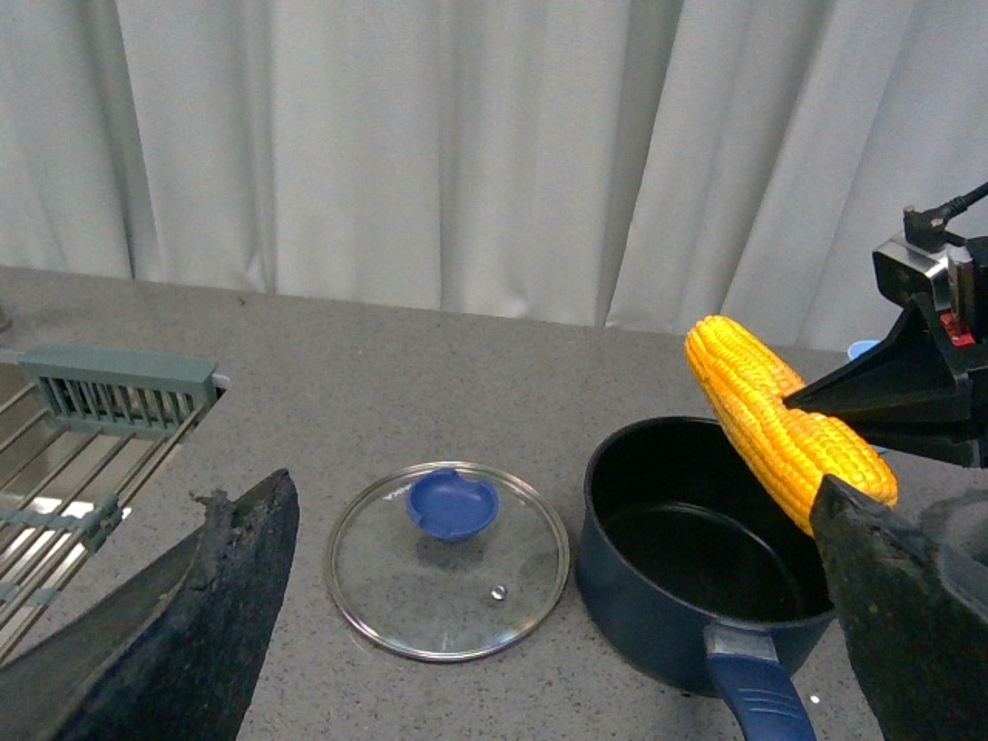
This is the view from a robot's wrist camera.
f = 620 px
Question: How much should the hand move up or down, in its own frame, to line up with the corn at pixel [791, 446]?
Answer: Down: 8.8 cm.

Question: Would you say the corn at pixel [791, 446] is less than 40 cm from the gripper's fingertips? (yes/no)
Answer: Yes.

